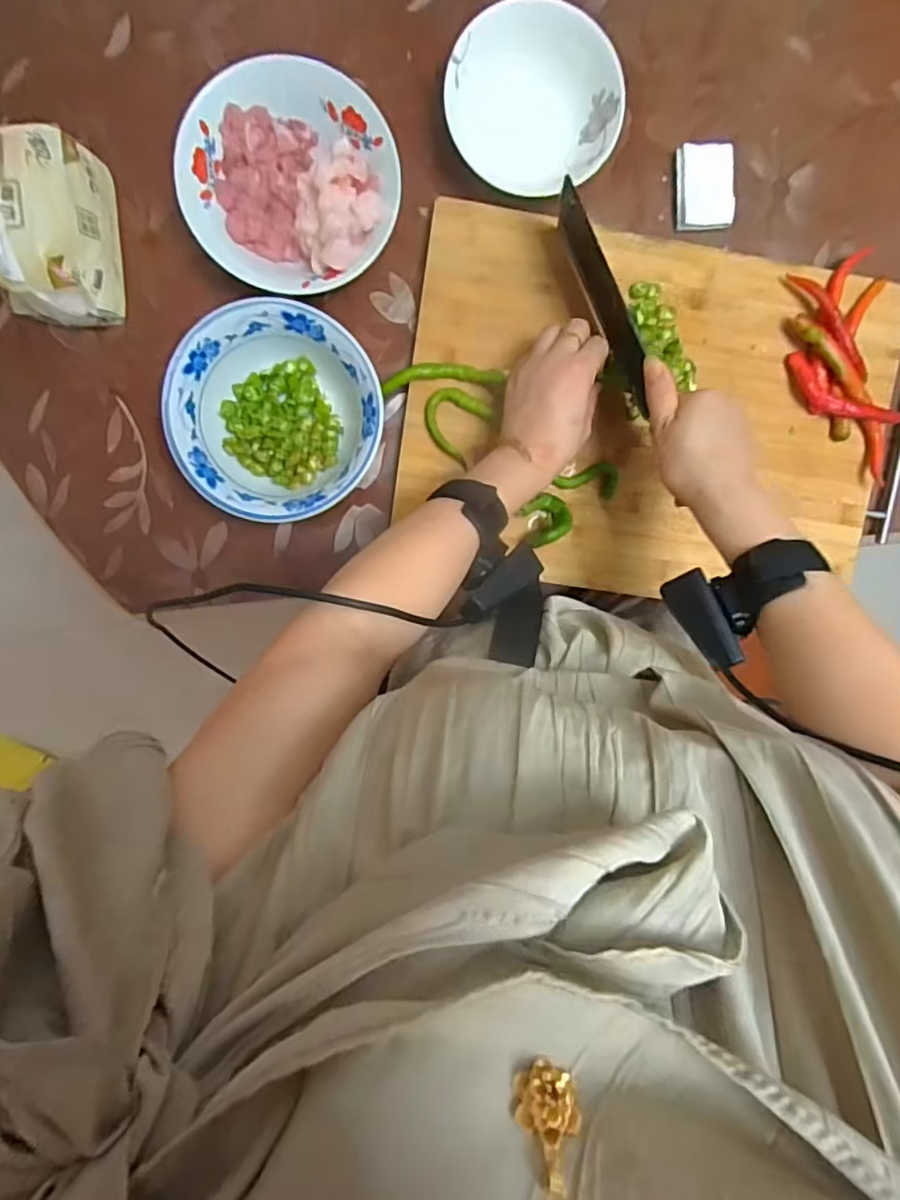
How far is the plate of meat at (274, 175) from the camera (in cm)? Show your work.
Edges: (283, 53), (283, 296)
Physical size ≈ 20.6 cm
Apparent size = 296 - 53 = 243 px
Focal length ≈ 600 px
Depth = focal length × physical size / apparent size = 600 × 20.6 / 243 = 50.9 cm
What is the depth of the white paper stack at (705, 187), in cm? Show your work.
Edges: (706, 142), (706, 231)
Physical size ≈ 8.0 cm
Apparent size = 231 - 142 = 89 px
Depth = focal length × physical size / apparent size = 600 × 8.0 / 89 = 53.9 cm
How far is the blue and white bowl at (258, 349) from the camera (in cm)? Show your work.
Edges: (271, 296), (271, 523)
Physical size ≈ 20.2 cm
Apparent size = 523 - 296 = 227 px
Depth = focal length × physical size / apparent size = 600 × 20.2 / 227 = 53.4 cm
